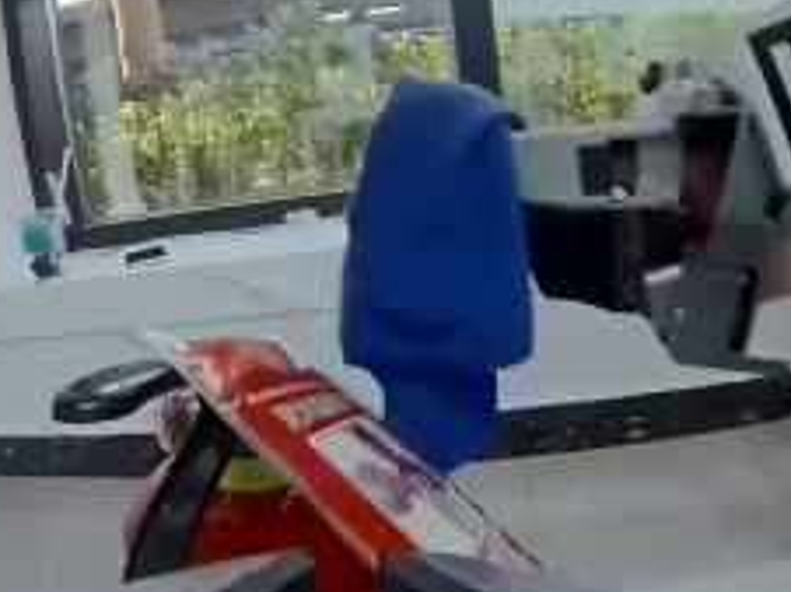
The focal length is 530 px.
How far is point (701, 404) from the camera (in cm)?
78.1
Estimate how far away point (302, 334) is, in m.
0.812
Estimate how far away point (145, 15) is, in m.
1.036
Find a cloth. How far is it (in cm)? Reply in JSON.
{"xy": [439, 271], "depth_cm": 20.2}
